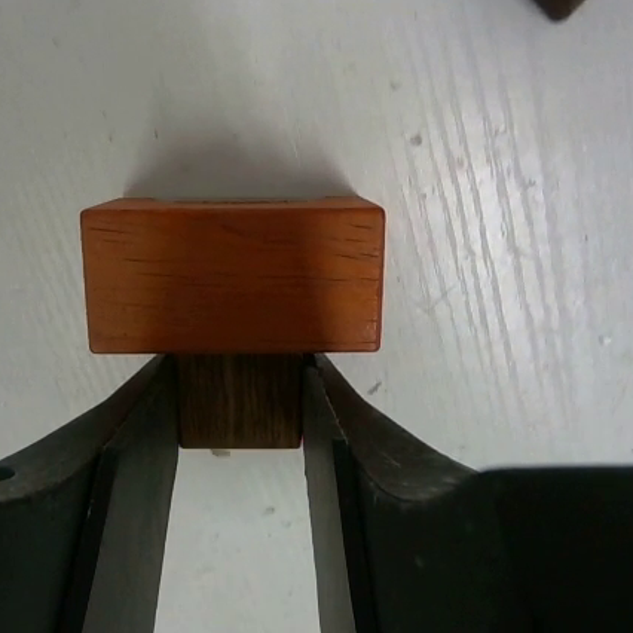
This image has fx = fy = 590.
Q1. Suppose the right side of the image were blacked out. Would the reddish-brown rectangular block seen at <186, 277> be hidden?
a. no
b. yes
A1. a

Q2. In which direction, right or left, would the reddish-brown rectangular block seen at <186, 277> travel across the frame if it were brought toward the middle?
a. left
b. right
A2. b

